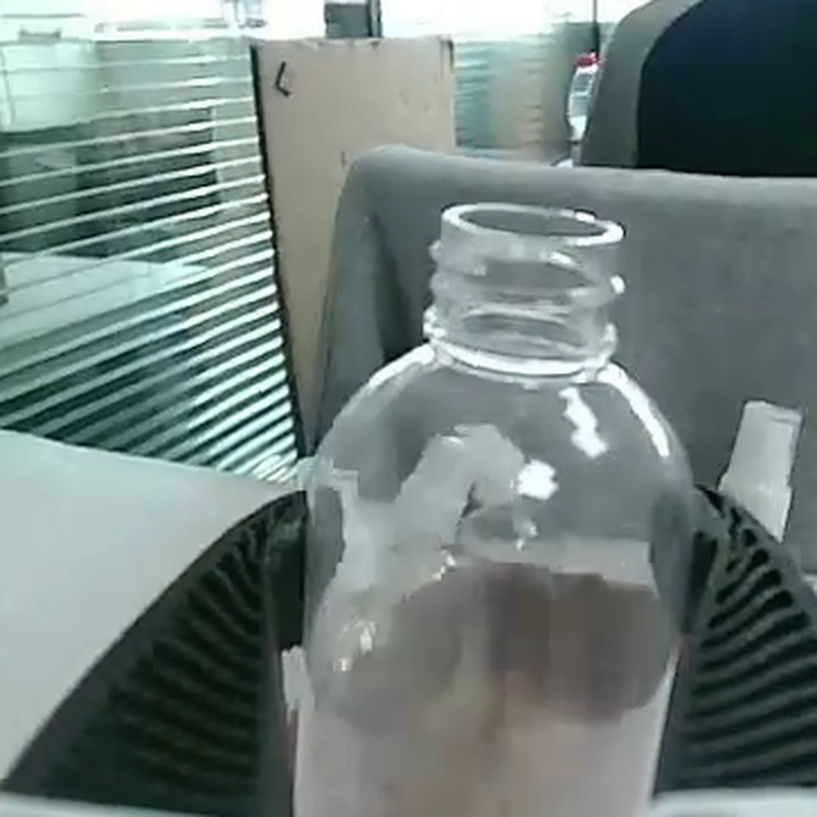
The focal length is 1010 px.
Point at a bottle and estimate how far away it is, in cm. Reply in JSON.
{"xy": [500, 489], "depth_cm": 11.6}
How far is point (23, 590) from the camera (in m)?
0.540
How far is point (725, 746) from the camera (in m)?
0.090
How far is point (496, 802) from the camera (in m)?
0.122
